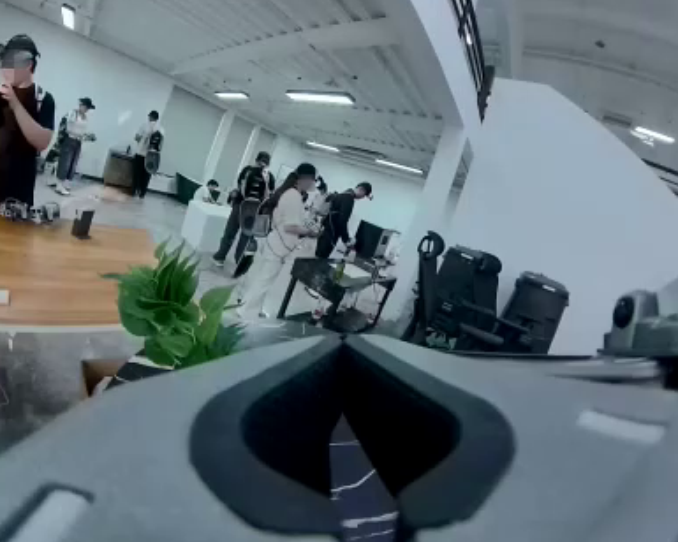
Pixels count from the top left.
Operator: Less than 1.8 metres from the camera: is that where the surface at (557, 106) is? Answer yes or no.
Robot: No
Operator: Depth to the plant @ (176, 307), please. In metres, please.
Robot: The camera is 0.3 metres from the plant @ (176, 307).
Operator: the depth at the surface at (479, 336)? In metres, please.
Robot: Roughly 1.3 metres from the viewpoint.
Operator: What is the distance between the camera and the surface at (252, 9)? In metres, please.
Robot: The surface at (252, 9) sits about 1.7 metres away.
